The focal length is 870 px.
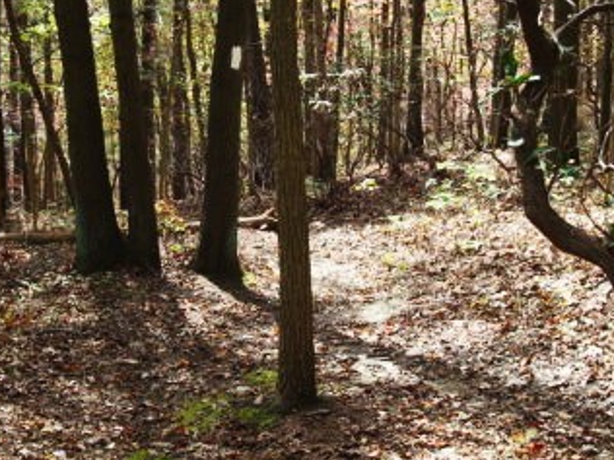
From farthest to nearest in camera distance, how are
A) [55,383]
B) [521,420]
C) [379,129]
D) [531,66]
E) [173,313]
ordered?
[379,129]
[173,313]
[55,383]
[521,420]
[531,66]

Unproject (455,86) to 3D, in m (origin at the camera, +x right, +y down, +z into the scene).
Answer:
(4.38, -4.26, 25.67)

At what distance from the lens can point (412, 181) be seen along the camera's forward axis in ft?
54.5

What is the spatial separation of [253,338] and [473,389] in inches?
109

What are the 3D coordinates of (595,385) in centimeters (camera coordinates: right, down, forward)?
(222, 119, 693)

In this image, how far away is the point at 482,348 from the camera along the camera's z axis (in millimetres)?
8237

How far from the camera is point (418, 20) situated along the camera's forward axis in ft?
54.7

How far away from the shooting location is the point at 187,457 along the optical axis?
262 inches

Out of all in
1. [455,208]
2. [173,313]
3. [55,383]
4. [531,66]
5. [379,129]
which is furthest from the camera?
[379,129]

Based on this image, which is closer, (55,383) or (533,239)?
(55,383)

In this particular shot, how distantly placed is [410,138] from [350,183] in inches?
88.7

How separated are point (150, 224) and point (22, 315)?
217cm

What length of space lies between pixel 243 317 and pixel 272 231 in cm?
516

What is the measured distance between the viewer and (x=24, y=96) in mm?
22197

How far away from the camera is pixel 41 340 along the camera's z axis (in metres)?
8.98

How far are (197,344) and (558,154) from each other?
5.86 metres

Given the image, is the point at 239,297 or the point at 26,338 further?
the point at 239,297

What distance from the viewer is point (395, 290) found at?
10841mm

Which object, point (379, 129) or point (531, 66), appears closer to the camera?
point (531, 66)

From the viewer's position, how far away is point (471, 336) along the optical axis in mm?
8591

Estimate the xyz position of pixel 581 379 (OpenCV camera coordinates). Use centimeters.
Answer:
(217, 117, 707)

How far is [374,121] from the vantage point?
55.3 ft

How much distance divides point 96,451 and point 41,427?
2.16 feet
